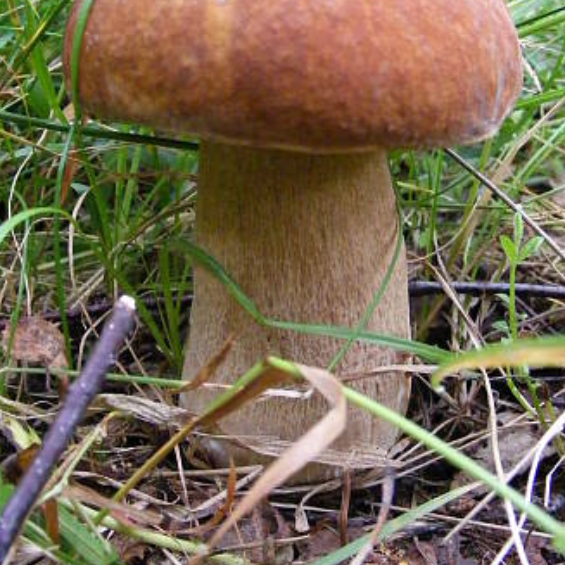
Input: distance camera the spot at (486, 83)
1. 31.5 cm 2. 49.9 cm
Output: 1
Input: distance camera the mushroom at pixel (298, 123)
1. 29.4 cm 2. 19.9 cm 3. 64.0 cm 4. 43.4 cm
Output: 1
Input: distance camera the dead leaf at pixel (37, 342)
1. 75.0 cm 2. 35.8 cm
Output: 2
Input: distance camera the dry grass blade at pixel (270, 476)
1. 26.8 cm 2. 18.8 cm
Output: 1
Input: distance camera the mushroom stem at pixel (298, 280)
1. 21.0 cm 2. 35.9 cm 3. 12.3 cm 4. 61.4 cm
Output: 2
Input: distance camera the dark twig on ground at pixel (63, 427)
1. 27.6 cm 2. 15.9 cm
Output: 1
